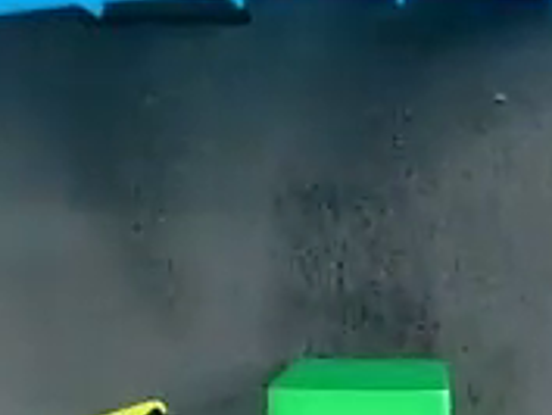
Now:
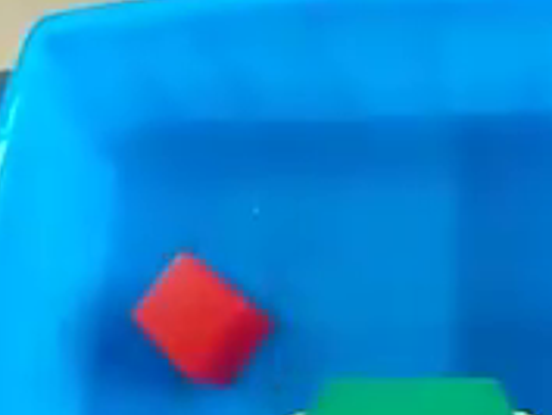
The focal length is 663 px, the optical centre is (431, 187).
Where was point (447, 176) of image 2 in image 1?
out of view
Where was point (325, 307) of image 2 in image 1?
out of view
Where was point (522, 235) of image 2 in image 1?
out of view
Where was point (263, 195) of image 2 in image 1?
out of view
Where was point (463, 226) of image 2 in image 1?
out of view
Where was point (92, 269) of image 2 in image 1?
out of view
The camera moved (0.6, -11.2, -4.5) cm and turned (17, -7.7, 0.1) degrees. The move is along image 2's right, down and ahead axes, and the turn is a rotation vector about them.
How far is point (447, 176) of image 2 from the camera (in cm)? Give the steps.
Match in image 1: out of view, so can't triangulate
Estimated depth ≈ 23.3 cm
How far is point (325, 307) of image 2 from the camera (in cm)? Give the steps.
Match in image 1: out of view, so can't triangulate
Estimated depth ≈ 22.0 cm
